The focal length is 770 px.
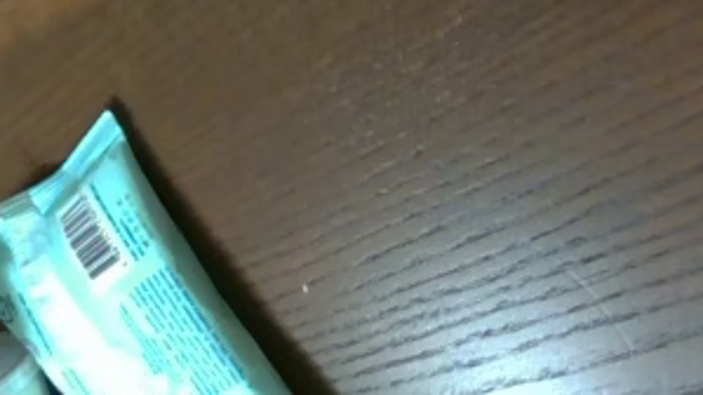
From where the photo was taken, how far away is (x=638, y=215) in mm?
196

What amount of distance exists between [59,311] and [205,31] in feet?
0.317

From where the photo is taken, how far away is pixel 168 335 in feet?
0.717

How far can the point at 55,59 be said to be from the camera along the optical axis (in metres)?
0.229

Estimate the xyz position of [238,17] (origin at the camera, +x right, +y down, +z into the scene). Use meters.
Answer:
(-0.031, -0.050, 0.209)

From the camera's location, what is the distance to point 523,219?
203mm

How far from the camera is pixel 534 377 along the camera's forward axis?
214mm

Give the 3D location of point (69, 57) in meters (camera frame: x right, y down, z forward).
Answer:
(-0.088, -0.044, 0.227)

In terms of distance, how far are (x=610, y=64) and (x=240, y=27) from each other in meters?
0.092

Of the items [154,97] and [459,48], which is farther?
[154,97]

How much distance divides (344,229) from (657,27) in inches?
3.52

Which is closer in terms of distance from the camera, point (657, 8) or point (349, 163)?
point (657, 8)

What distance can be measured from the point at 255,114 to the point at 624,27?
0.093 meters

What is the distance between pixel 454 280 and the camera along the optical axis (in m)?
0.213

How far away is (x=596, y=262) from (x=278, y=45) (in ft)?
0.320

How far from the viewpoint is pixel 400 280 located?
0.710ft

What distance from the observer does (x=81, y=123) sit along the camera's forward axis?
23.2 centimetres

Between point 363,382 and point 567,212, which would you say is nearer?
point 567,212

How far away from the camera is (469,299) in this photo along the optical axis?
0.698 feet

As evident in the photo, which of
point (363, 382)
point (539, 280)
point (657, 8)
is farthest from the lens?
point (363, 382)

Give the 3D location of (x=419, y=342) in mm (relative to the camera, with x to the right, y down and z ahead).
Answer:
(18, 40, 220)

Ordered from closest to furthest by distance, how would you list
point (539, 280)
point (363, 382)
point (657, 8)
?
point (657, 8), point (539, 280), point (363, 382)

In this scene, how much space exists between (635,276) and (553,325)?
2.3cm
